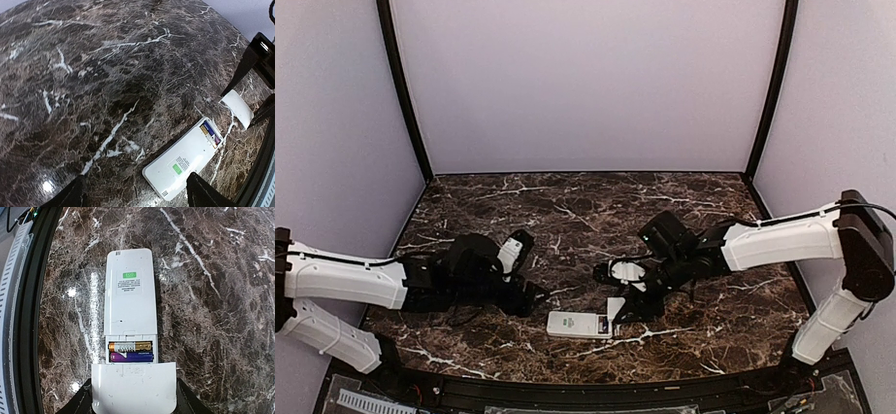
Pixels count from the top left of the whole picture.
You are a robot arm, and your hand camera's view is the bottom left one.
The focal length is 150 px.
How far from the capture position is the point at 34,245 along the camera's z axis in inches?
8.56

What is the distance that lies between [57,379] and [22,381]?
0.069 m

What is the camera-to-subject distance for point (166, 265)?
0.177 metres

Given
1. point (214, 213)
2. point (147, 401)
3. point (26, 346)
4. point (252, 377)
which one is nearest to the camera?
point (147, 401)

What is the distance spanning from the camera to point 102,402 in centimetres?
7.9

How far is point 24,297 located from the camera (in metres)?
0.190

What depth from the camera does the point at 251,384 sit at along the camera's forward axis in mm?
127

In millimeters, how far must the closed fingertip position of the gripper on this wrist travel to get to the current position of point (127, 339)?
55

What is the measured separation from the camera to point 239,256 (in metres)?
0.170

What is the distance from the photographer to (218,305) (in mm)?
157

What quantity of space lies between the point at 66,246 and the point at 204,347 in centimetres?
24.3

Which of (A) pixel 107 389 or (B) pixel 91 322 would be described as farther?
(B) pixel 91 322

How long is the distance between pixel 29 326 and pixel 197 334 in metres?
0.224

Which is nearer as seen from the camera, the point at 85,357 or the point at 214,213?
the point at 85,357

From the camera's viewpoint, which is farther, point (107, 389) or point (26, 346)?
point (26, 346)

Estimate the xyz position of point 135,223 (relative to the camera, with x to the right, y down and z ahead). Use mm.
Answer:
(4, -134, 200)

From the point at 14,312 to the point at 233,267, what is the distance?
13.34 inches

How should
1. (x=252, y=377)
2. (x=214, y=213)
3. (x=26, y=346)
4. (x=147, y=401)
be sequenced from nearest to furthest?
(x=147, y=401) < (x=252, y=377) < (x=26, y=346) < (x=214, y=213)

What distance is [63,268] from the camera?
0.193m

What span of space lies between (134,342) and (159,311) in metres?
0.047

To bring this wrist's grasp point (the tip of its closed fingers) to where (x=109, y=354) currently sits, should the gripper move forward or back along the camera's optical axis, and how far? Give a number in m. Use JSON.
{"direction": "forward", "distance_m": 0.050}

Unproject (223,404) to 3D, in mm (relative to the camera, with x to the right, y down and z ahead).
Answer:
(107, 110, 127)

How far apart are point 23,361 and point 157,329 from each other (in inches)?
7.67

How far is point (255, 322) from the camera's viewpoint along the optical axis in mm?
146

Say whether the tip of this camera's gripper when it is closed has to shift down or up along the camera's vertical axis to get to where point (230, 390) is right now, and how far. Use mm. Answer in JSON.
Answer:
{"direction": "down", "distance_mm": 41}

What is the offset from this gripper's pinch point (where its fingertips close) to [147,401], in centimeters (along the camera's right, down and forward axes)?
(0.8, 0.3, -1.6)

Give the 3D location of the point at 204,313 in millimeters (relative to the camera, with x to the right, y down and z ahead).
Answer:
(82, 3, 157)
